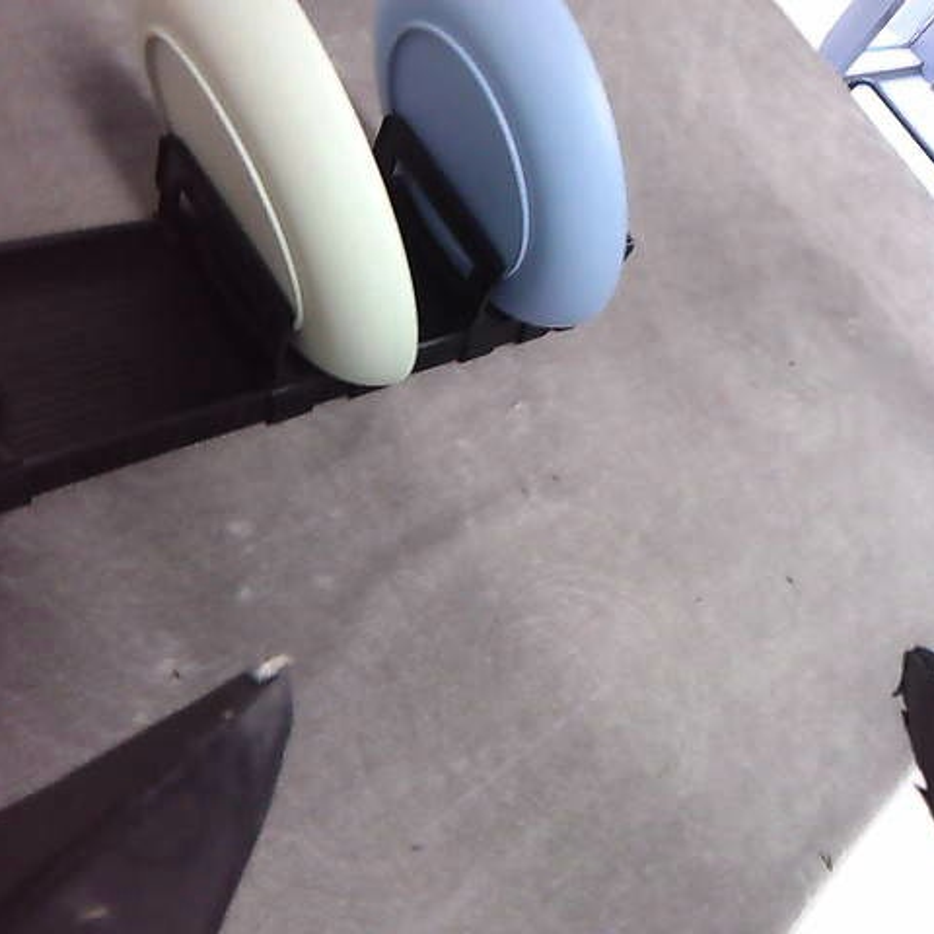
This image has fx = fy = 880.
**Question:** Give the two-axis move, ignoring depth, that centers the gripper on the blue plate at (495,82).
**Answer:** 0.044m left, 0.093m up

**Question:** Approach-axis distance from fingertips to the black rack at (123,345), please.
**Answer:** ~0.299m

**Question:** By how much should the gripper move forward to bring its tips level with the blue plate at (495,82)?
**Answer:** ~0.298m

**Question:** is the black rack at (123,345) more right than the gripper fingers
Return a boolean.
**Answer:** false

